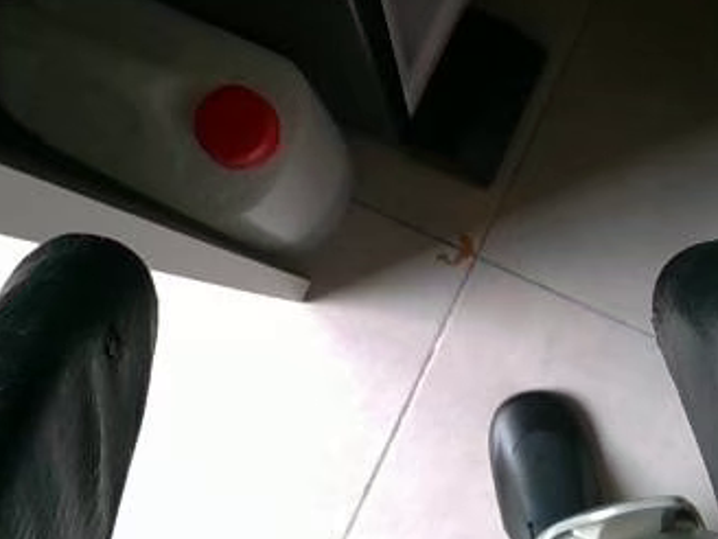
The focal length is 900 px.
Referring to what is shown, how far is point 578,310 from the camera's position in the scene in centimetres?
65.8

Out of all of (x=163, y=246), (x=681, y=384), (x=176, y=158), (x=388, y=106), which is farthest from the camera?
(x=388, y=106)

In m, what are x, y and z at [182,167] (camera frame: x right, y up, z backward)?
(-0.088, 0.050, -0.448)

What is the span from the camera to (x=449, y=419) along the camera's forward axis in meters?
0.667

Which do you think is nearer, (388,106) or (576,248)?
(388,106)

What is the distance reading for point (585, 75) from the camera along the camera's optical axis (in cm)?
66.4

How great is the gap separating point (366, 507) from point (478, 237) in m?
0.216

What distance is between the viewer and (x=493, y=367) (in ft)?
2.179

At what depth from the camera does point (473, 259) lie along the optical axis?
669 millimetres

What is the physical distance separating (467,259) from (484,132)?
0.094 metres

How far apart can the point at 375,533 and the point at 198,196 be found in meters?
0.332

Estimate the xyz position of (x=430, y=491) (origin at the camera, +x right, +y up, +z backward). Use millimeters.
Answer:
(52, -164, -666)

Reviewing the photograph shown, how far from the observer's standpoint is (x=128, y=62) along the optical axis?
452 millimetres

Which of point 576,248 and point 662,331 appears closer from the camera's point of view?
point 662,331

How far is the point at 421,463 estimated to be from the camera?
66.8cm

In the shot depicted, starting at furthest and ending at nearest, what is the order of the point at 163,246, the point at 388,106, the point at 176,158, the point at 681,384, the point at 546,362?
the point at 546,362
the point at 388,106
the point at 176,158
the point at 163,246
the point at 681,384

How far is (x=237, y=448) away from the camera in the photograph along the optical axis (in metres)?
0.687

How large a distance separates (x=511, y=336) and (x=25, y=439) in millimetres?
615

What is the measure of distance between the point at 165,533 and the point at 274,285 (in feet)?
0.786

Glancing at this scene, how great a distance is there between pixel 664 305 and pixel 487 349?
57.0 cm

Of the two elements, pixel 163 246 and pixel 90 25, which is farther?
pixel 90 25

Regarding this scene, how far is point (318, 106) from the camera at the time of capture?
503mm

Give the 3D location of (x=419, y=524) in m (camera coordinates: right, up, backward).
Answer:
(0.044, -0.188, -0.665)
